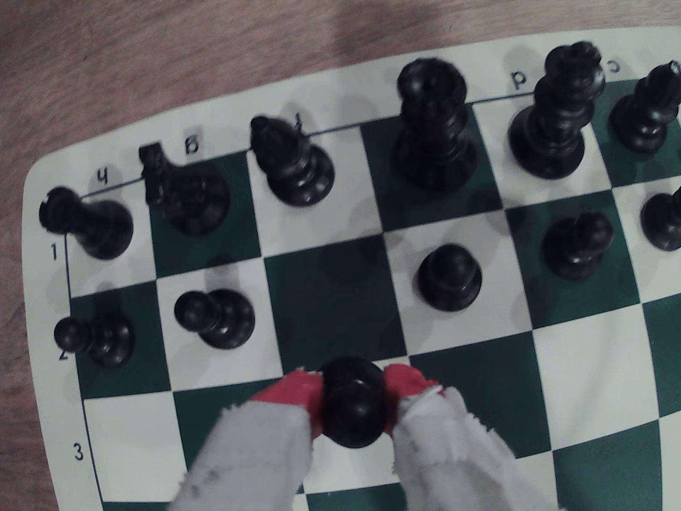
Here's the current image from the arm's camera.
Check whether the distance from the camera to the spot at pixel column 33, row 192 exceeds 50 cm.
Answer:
No.
